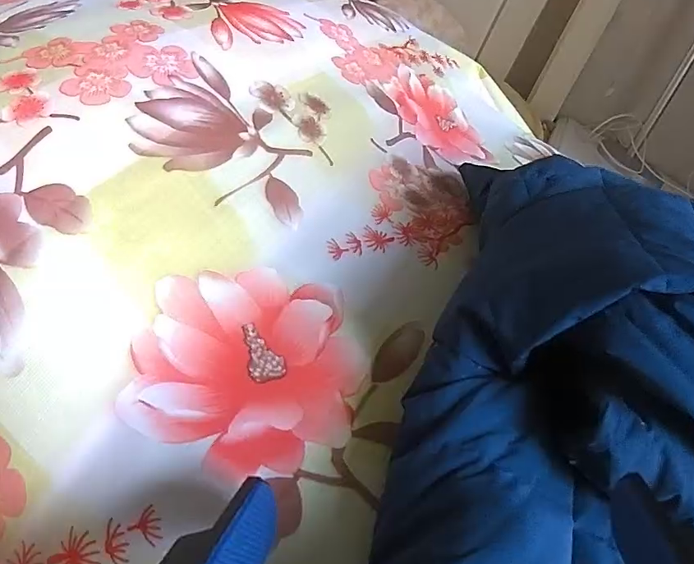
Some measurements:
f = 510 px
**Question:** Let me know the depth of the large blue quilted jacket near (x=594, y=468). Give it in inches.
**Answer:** 4.8in.

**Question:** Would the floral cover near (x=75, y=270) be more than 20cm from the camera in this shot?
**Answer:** No.

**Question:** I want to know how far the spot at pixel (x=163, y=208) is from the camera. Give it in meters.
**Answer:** 0.165m.

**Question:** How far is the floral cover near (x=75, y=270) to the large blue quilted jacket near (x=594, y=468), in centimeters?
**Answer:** 16.2cm.

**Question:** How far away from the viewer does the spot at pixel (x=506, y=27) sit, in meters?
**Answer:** 0.903m.

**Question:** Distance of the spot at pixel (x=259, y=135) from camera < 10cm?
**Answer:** No.

